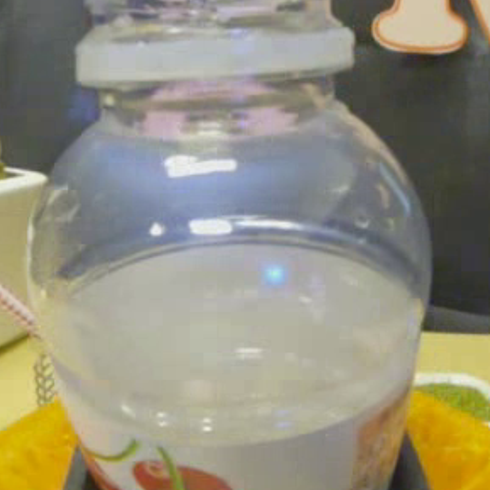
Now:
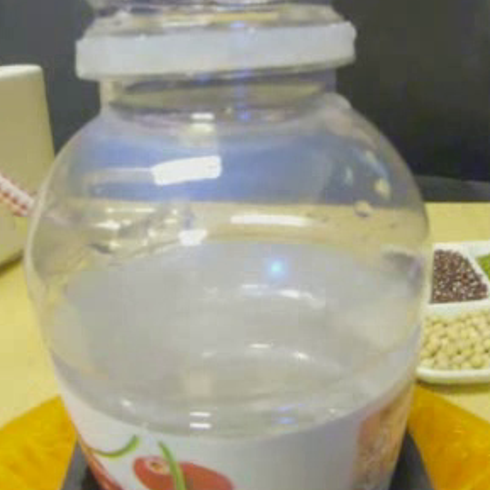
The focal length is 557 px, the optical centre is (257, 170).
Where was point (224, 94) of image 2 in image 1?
moved
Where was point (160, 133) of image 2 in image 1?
moved
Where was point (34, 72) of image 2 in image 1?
[42, 181]
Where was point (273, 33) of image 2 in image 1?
moved
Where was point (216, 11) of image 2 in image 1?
moved
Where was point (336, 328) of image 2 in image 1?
moved
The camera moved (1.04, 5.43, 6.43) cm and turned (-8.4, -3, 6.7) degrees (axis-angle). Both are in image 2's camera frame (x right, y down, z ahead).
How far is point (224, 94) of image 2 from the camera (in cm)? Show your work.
Same point in image 1: it moved, so can't triangulate
Depth by eye ~ 7.7 cm
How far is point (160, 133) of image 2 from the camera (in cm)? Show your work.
Same point in image 1: it moved, so can't triangulate
Depth by eye ~ 7.8 cm
